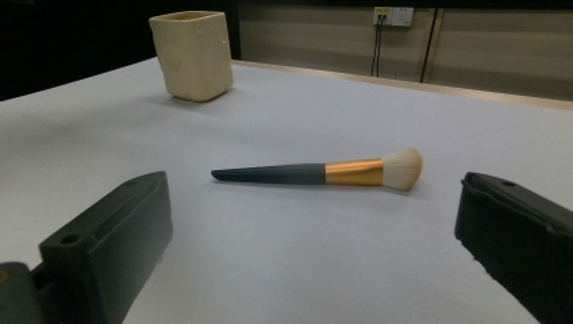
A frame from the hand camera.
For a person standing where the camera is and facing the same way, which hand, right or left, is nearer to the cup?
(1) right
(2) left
2
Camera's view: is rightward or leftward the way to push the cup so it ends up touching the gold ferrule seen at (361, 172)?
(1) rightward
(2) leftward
1
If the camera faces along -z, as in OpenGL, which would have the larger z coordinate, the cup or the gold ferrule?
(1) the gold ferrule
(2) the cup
1
